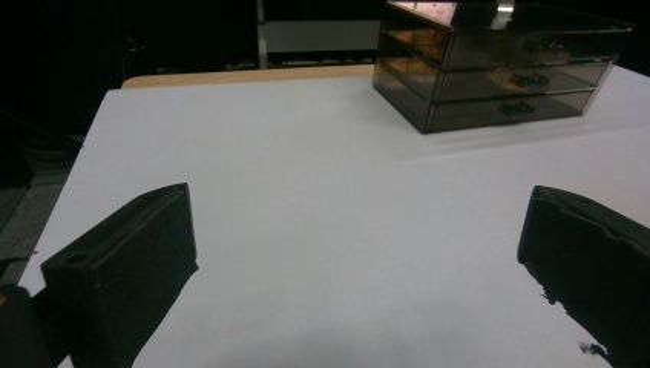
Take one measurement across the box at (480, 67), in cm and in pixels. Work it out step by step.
Real size ~ 26.2 cm
Endpoints: (376, 66), (609, 70)
Size in the image = sqrt((609 - 376)**2 + (70 - 66)**2) = 233 px
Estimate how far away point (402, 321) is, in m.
0.18
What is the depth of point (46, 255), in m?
0.20
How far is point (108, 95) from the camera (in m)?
0.38
